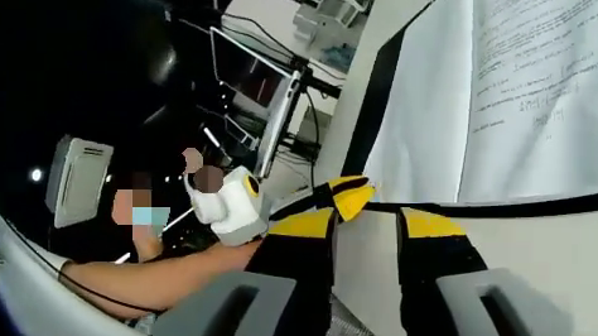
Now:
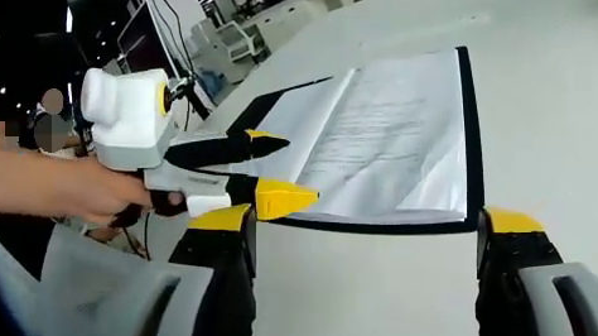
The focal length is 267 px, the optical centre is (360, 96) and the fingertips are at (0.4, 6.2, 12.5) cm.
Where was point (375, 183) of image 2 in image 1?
[588, 120]
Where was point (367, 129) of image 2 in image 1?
[534, 31]
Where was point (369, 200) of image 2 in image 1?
[589, 156]
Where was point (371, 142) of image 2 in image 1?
[550, 49]
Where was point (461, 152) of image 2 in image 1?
out of view
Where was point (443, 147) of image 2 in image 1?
out of view
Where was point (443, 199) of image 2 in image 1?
out of view
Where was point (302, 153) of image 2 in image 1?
[459, 104]
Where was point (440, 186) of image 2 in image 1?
out of view
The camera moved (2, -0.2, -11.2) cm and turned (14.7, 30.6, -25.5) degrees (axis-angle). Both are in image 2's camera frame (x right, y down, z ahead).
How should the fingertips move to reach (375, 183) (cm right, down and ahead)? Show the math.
In image 1: (588, 120)
Lens distortion: too large to triangulate
Depth ≈ 24.2 cm
Right of the camera ≈ 1.4 cm
Down from the camera ≈ 8.2 cm
Offset = (right, down, depth) - fingertips = (1.4, 8.2, 24.2) - (0.4, 6.2, 12.5) = (1.0, 2.0, 11.7) cm
Would closing now pinch that exact spot? no
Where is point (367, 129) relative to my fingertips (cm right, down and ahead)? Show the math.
In image 1: (534, 31)
Lens distortion: large, but it mostly cancels out here
With the camera's turn undone = (534, 31) rotated by (-14.7, -30.6, 25.5) degrees = (370, 144)
Parallax in y = 144 - 129 = 15 px
Pixels from centre = 144 - 96 = 48 px
Depth = (focal length * move down - pixels from centre * move ahead) / parallax = (267 * (-0.2) - 48 * (-11.2)) / 15 = (-53.4 - (-537.6)) / 15 = 484.2 / 15 = 32.3 cm
Right of the camera = (x - centre x) * depth / focal length = (367 - 360) * 32.3 / 267 = 0.8 cm
Down from the camera = (y - centre y) * depth / focal length = (129 - 96) * 32.3 / 267 = 4.0 cm
Offset = (right, down, depth) - fingertips = (0.8, 4.0, 32.3) - (0.4, 6.2, 12.5) = (0.4, -2.2, 19.8) cm
Would closing now pinch that exact spot? no
